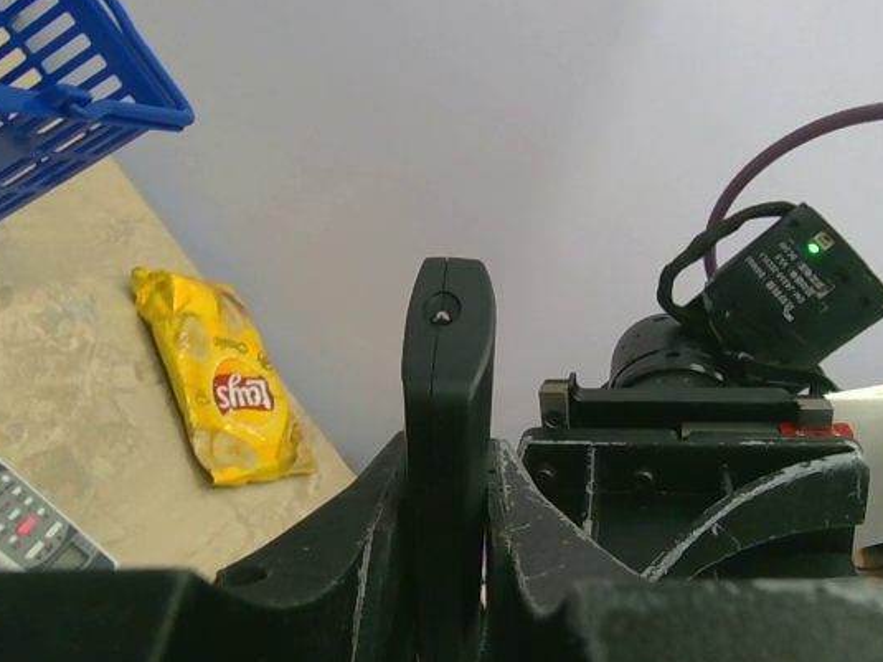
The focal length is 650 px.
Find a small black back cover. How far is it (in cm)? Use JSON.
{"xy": [451, 321], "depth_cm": 9.5}
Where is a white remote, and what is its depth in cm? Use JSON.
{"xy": [7, 527], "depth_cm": 37.6}
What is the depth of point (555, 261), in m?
0.77
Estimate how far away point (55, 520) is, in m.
0.41
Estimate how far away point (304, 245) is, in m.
0.79
